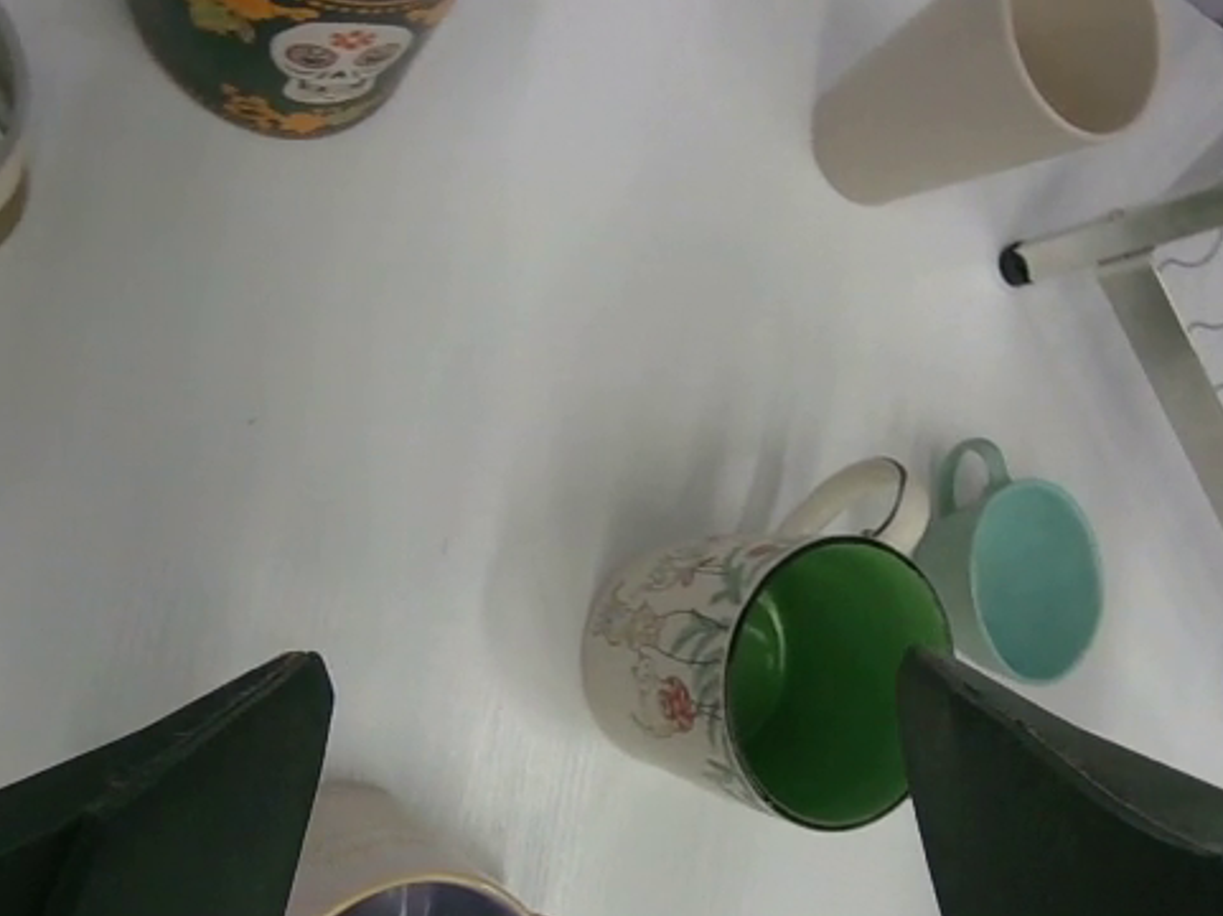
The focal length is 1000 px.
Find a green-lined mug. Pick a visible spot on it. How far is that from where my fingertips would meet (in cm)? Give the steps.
Where the fingertips would meet: pixel (609, 676), depth ≈ 14.9 cm
Green-lined mug: pixel (718, 634), depth ≈ 33.0 cm
Forward = object depth − fingertip depth = 33.0 − 14.9 = 18.1 cm
Right of the fingertips ≈ 3.7 cm
Down from the fingertips ≈ 0.9 cm
Straight-line distance = √(forward² + right² + down²) = √(18.1² + 3.7² + 0.9²) = 18.5 cm
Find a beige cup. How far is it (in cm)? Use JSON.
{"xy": [949, 125], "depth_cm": 39.6}
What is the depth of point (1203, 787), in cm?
9.2
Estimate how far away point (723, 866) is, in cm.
44.8
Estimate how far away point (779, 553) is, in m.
0.34
